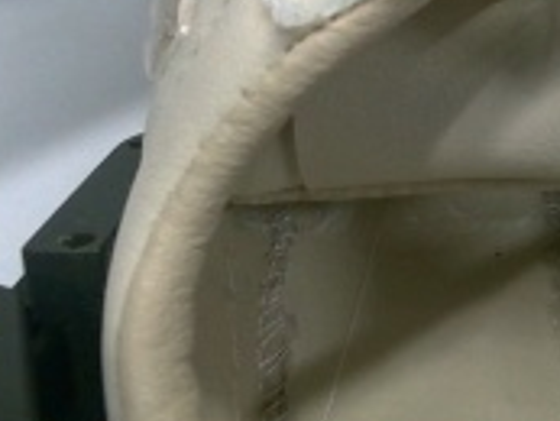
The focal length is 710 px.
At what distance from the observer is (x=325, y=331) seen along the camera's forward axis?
97 mm

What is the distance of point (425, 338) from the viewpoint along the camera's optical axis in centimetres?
9.5

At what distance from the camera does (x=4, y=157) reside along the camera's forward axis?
0.486 ft

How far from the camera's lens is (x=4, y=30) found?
15.7 cm

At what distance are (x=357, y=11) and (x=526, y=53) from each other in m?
0.015

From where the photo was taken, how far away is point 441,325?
3.77 inches

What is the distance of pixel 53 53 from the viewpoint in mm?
155

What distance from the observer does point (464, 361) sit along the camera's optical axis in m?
0.094

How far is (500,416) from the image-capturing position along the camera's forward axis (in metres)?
0.091

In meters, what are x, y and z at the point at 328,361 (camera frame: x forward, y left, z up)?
(0.096, -0.007, -0.020)

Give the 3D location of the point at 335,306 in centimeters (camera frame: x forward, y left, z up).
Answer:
(9.7, -0.8, -1.3)

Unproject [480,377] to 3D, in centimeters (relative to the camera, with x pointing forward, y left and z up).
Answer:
(9.3, -2.7, -2.3)

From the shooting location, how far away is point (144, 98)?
15.1cm
